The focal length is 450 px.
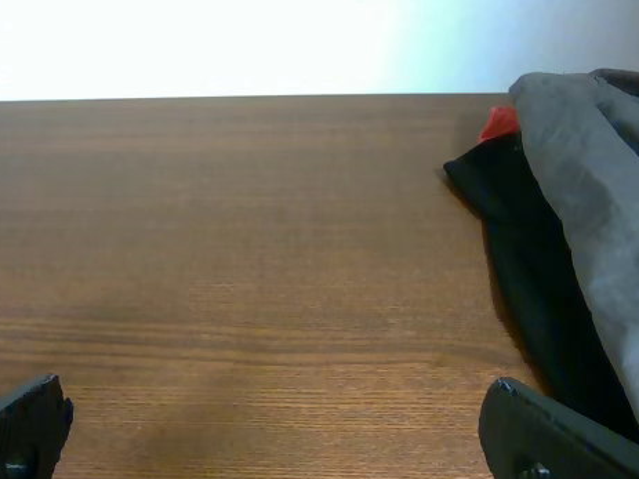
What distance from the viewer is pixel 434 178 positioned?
1.461 ft

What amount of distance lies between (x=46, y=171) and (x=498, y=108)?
1.632ft

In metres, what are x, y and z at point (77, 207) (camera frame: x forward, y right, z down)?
(0.388, -0.221, -0.029)

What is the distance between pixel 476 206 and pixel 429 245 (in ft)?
0.213

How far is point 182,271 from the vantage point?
0.334m

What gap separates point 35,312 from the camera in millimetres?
295

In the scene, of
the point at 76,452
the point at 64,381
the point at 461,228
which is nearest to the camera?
the point at 76,452

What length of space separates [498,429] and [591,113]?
1.134 ft

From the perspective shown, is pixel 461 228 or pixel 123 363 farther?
pixel 461 228

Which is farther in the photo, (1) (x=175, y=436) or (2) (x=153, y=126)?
(2) (x=153, y=126)

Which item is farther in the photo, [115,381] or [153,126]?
[153,126]

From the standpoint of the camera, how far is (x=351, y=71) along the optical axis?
0.582m

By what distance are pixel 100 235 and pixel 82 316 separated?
0.090m

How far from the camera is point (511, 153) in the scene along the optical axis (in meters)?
0.434

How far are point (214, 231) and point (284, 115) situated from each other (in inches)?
9.09

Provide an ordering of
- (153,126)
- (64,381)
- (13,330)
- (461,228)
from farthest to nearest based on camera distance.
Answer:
(153,126)
(461,228)
(13,330)
(64,381)

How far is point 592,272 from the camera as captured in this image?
0.275 m

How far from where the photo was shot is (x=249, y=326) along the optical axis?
0.297m

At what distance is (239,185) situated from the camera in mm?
425

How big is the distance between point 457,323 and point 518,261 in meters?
0.073

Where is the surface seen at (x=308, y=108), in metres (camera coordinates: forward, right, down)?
(0.561, -0.015, -0.164)

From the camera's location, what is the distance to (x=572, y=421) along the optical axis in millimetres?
76

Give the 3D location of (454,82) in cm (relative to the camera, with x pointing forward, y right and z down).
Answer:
(60.5, 17.6, -20.7)
